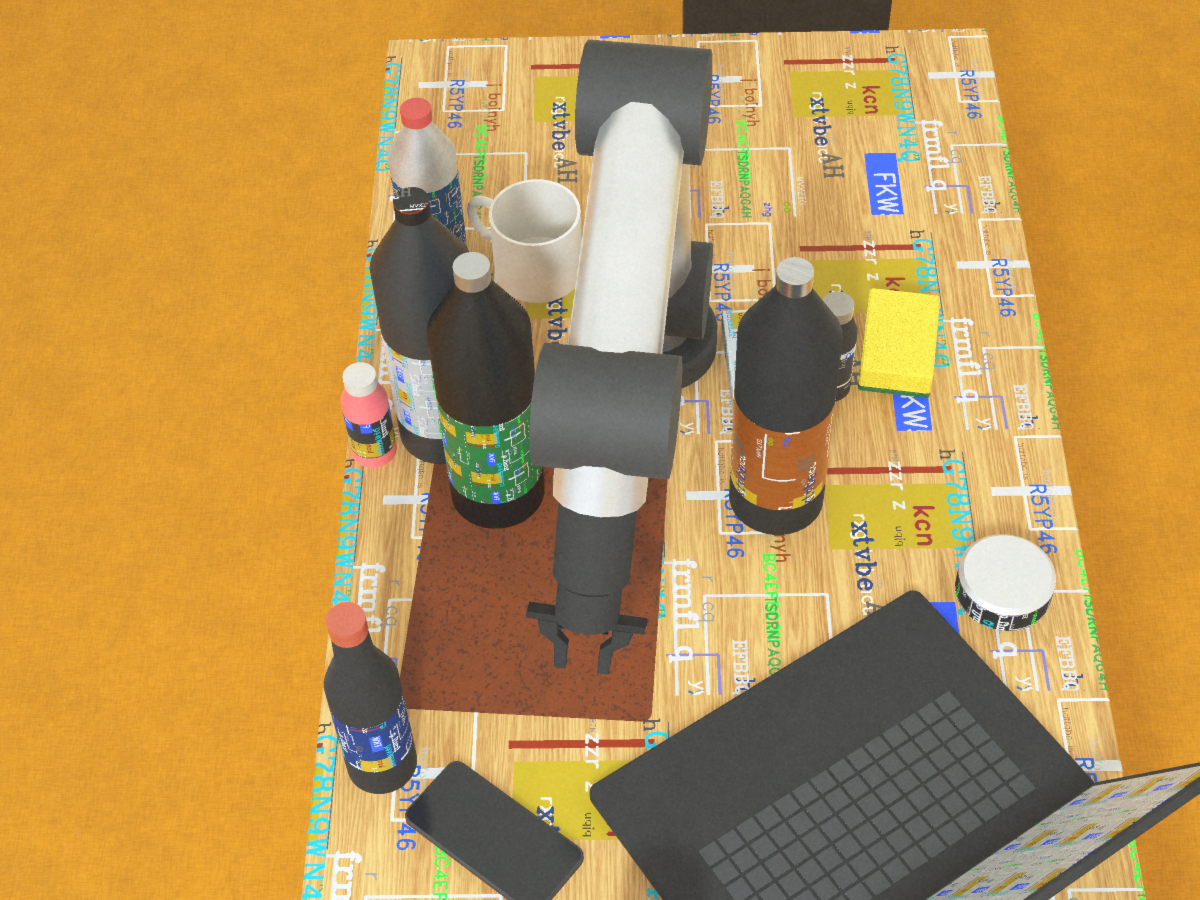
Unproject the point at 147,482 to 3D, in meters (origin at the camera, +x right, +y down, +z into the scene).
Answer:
(-0.628, 0.045, 2.614)

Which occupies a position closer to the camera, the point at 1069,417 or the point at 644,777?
the point at 644,777

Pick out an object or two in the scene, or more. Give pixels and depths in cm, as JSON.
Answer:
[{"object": "bottle", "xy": [784, 404], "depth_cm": 157.4}]

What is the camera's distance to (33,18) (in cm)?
320.8

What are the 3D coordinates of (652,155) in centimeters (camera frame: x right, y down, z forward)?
(4.1, -22.8, 146.0)

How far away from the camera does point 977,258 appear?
6.321 ft

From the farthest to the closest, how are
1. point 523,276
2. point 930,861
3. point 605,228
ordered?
point 523,276, point 930,861, point 605,228

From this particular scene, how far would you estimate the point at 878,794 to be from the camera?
1.56 meters

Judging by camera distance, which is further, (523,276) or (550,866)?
(523,276)

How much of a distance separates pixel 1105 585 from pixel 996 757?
37.87 inches

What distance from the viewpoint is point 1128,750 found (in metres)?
2.33

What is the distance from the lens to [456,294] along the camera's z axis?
1.53m

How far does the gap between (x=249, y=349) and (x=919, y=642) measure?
1.40 meters

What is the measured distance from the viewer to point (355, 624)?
55.59 inches

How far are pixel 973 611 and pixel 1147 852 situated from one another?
0.76m

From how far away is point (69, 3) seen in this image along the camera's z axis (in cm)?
322.9

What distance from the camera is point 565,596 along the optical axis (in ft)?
4.72

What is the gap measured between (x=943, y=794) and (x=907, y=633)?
0.513 feet
